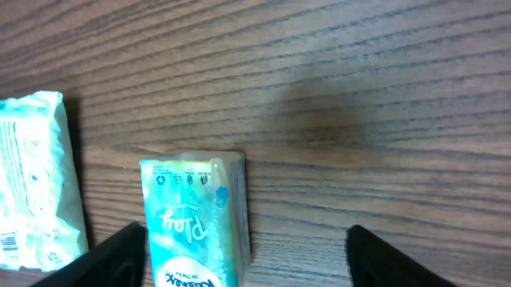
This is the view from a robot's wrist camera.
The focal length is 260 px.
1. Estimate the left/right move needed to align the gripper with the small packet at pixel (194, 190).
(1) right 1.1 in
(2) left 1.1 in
(2) left 1.1 in
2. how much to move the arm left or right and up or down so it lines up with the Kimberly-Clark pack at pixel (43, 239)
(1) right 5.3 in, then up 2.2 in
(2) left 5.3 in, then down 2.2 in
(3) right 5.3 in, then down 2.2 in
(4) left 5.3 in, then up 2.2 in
(2) left 5.3 in, then down 2.2 in
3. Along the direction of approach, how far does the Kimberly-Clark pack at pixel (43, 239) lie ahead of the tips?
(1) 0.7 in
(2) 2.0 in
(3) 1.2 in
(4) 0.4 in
(2) 2.0 in
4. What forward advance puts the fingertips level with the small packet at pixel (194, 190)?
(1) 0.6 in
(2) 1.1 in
(2) 1.1 in
